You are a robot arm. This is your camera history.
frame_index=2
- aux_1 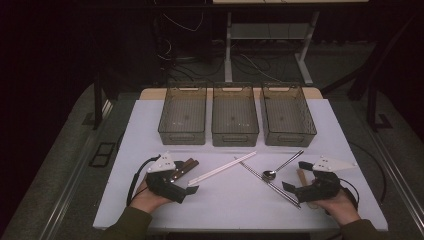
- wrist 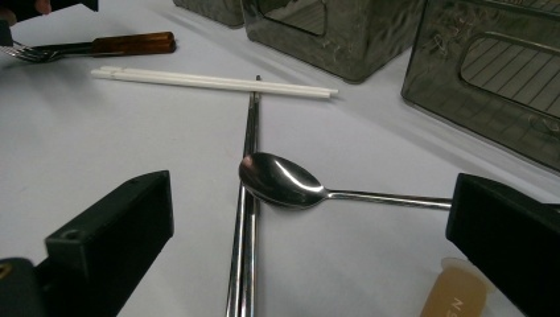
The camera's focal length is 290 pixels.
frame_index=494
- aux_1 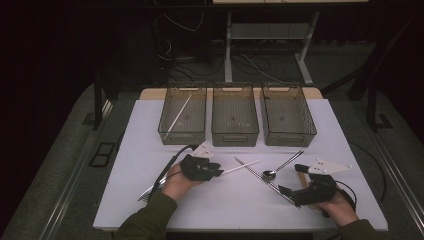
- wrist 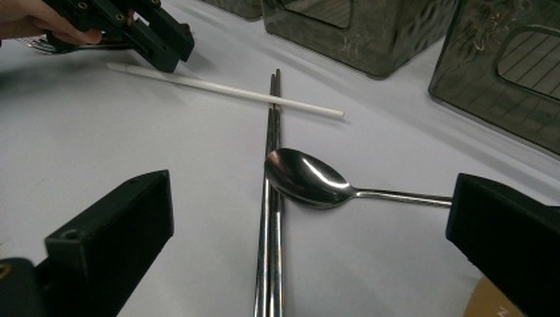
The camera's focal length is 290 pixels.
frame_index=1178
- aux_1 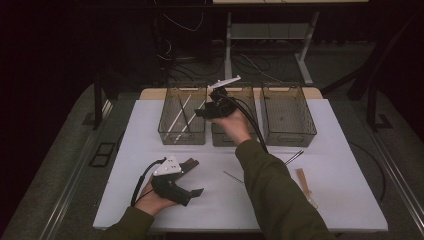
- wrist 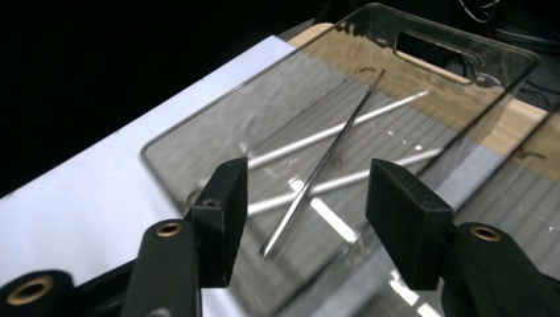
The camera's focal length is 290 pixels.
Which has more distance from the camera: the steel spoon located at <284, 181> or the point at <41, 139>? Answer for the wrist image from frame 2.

The point at <41, 139>

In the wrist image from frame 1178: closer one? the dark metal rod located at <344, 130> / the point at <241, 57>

The dark metal rod located at <344, 130>

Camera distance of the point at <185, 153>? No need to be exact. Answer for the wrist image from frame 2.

About 20 cm

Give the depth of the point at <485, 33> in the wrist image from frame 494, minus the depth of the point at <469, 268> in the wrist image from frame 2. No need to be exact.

3 cm

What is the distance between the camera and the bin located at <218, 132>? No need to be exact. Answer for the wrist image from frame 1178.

About 25 cm

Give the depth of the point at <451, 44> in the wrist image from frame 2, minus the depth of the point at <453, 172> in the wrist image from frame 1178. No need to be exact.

-7 cm

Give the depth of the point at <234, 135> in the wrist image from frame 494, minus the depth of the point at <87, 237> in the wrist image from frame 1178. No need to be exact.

-6 cm

